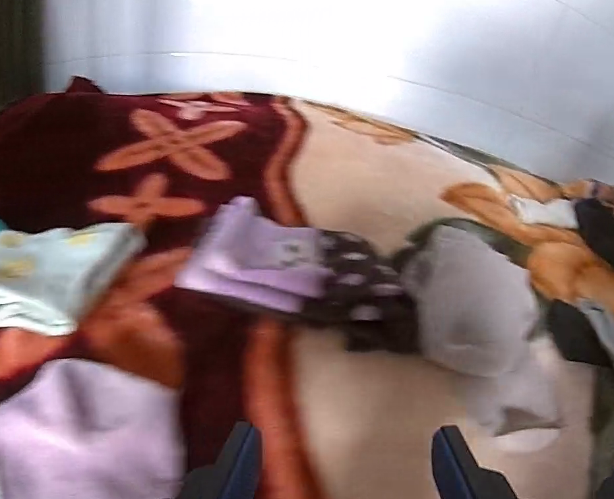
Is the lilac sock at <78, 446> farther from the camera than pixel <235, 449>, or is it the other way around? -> the lilac sock at <78, 446>
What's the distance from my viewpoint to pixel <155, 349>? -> about 21.7 cm
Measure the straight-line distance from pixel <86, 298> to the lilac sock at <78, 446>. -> about 9.6 cm
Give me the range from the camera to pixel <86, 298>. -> about 21.9 cm
